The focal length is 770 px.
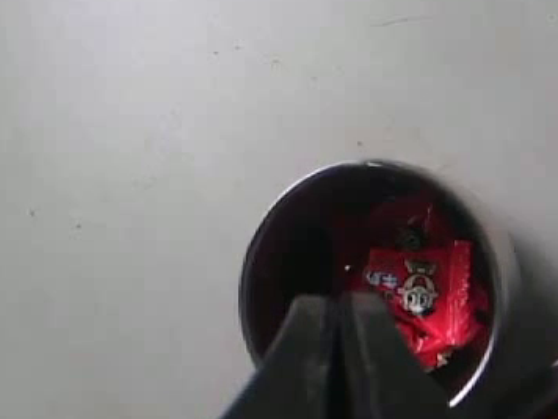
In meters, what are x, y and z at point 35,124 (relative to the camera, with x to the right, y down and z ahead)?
(-0.095, -0.034, 0.312)

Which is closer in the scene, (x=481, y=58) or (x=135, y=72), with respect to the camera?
(x=481, y=58)

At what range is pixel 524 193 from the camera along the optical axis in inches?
9.91

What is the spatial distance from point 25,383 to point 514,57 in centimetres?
21.3

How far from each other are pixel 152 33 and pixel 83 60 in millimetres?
30

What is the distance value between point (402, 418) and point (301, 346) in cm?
2.0

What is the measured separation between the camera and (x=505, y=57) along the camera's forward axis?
25.7 cm

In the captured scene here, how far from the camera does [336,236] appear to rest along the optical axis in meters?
0.237

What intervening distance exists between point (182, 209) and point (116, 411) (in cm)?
7.5

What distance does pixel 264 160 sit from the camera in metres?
0.281

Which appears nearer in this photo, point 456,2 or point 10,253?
point 456,2

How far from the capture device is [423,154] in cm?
26.3

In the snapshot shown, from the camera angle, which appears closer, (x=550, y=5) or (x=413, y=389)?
(x=413, y=389)

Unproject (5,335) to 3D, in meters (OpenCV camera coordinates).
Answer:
(-0.102, 0.046, 0.307)

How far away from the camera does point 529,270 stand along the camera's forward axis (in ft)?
0.818

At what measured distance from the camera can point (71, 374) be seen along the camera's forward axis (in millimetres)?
296

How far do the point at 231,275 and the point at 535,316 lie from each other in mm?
105

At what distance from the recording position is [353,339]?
0.100m

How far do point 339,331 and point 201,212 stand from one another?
18.8cm

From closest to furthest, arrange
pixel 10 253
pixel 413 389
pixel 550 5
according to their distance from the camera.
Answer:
pixel 413 389
pixel 550 5
pixel 10 253

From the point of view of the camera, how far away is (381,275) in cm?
22.0

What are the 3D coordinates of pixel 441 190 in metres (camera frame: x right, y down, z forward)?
(0.041, -0.005, 0.191)

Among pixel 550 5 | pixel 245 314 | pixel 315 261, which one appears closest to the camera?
pixel 245 314
